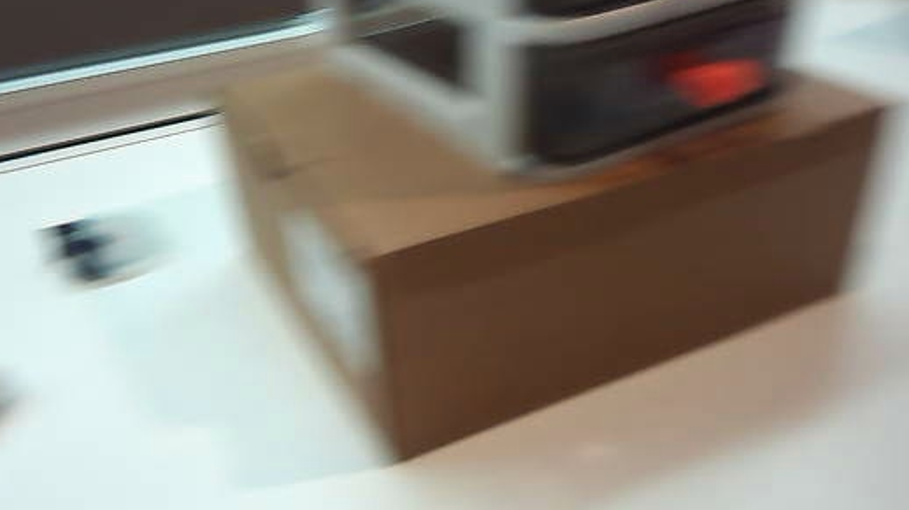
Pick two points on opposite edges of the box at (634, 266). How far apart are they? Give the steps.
Real size ≈ 25.1 cm
Edges: (267, 261), (842, 269)
Apparent size = √((842 − 267)² + (269 − 261)²) = 575 px
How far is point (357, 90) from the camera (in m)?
0.356
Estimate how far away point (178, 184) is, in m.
0.491
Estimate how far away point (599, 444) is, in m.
0.292
